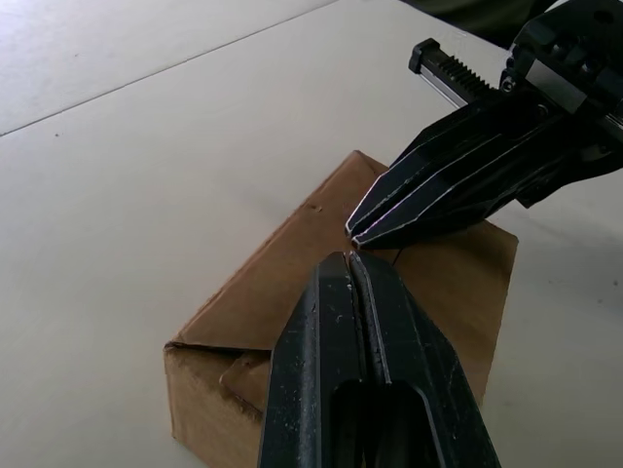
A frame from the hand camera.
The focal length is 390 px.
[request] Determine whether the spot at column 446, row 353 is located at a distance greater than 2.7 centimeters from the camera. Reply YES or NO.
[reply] YES
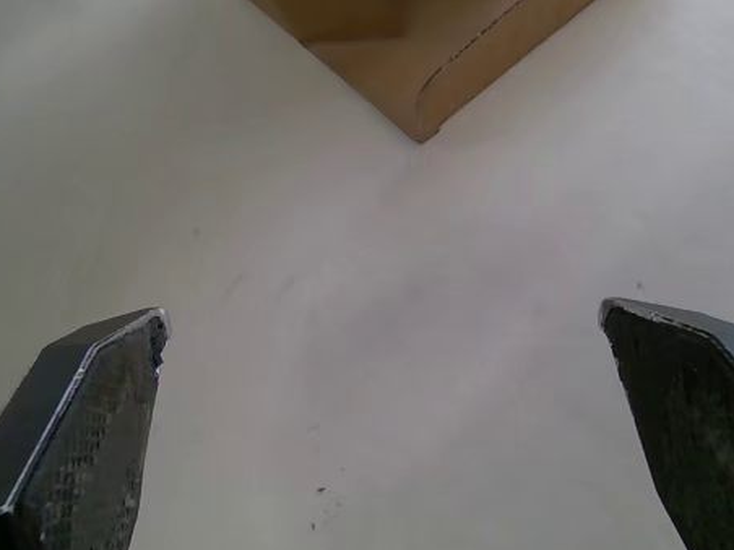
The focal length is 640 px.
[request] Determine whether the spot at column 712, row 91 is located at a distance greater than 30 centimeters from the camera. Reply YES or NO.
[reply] NO
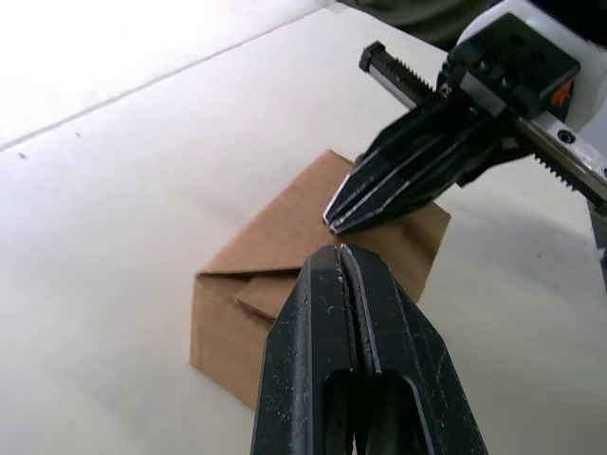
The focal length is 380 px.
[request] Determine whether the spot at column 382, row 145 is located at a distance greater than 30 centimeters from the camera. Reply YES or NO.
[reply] NO
